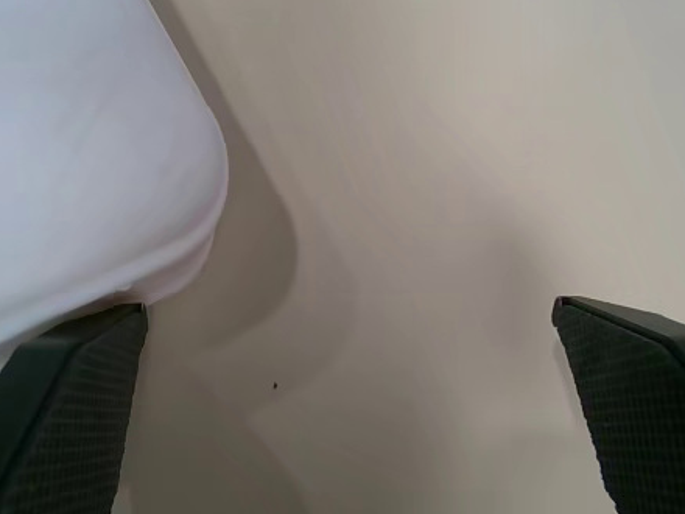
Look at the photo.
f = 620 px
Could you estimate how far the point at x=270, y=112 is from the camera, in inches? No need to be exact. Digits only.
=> 5
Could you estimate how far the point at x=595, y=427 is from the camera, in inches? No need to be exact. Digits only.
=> 4
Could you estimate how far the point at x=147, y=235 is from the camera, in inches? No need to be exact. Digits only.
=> 3
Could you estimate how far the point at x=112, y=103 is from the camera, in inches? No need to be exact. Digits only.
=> 4
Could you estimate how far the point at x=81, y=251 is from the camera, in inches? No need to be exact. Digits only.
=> 3
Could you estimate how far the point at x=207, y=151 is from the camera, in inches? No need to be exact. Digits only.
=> 4
